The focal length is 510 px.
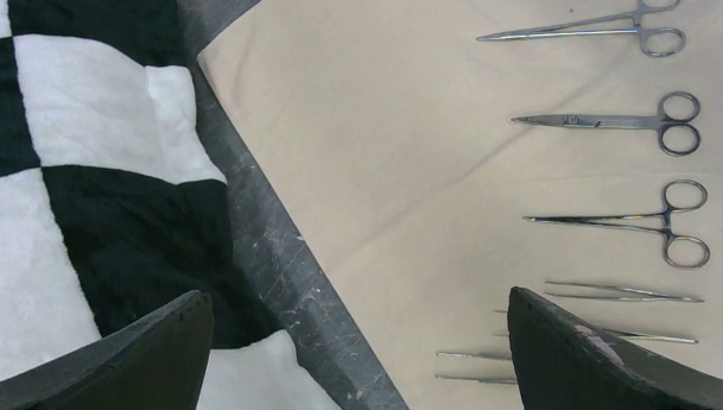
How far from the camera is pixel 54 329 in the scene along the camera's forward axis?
0.886 ft

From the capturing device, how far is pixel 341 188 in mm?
451

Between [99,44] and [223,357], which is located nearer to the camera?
[223,357]

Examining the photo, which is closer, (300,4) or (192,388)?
(192,388)

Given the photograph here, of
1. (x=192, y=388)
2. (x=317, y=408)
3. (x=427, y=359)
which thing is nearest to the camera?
(x=192, y=388)

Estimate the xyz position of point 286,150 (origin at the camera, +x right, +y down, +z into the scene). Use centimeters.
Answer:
(-7.0, -5.0, 48.2)

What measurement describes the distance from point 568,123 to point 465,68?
102 mm

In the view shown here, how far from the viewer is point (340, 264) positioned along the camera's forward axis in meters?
0.426

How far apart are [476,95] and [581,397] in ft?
1.233

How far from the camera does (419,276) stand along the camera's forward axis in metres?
0.403

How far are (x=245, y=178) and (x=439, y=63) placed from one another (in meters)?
0.208

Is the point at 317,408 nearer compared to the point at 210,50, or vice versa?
the point at 317,408

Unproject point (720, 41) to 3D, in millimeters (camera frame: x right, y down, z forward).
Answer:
(276, -126, 399)

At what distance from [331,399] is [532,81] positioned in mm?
302

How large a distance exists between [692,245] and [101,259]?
391 millimetres

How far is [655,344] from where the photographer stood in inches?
13.32

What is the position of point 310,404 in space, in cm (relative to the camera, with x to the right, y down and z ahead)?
(-3.5, 13.6, 34.0)

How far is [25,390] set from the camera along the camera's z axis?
78 millimetres

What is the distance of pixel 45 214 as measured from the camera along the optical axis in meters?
0.309

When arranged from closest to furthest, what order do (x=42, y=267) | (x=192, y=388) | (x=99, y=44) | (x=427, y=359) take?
1. (x=192, y=388)
2. (x=42, y=267)
3. (x=427, y=359)
4. (x=99, y=44)

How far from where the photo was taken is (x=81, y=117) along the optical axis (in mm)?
375

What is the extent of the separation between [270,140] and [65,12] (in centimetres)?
19.6

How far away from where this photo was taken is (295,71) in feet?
1.676
